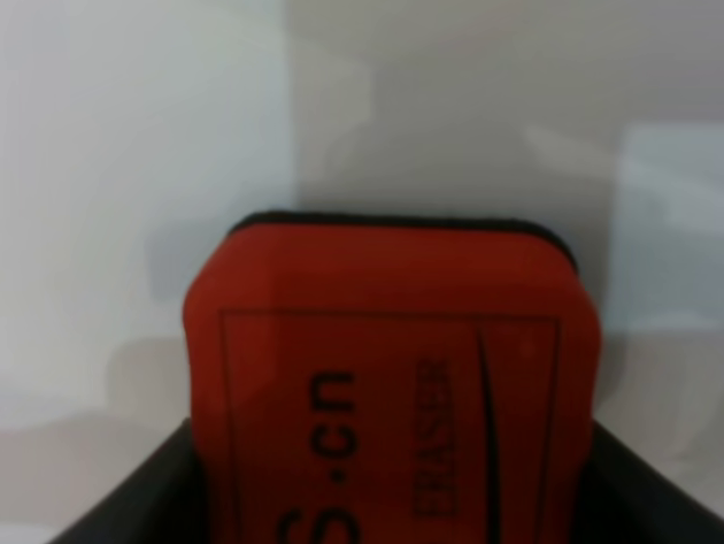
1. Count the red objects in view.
There is one red object.
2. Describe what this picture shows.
A close-up of a red eraser with black lettering, between dark shapes at the lower edges, in front of a blurry whitish-grey surface.
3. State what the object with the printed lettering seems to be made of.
Probably plastic
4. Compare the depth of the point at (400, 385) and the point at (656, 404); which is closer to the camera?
the point at (400, 385)
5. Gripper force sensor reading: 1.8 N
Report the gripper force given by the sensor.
1.8 N
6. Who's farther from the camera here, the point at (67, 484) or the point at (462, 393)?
the point at (67, 484)
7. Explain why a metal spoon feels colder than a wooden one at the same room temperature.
Metal conducts heat away from your hand faster than wood does.
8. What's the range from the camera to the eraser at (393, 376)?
9.4 centimetres
